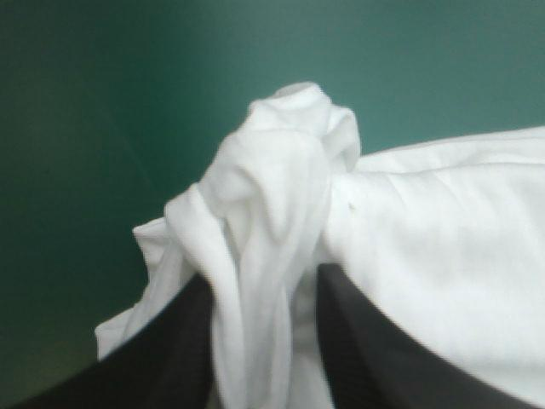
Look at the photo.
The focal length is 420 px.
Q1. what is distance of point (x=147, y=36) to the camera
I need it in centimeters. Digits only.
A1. 19.8

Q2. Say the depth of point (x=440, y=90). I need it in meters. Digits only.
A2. 0.189

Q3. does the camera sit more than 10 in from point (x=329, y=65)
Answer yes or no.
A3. No.

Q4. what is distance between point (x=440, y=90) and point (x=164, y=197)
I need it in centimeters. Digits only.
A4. 13.0

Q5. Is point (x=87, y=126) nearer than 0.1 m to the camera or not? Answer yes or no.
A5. No.

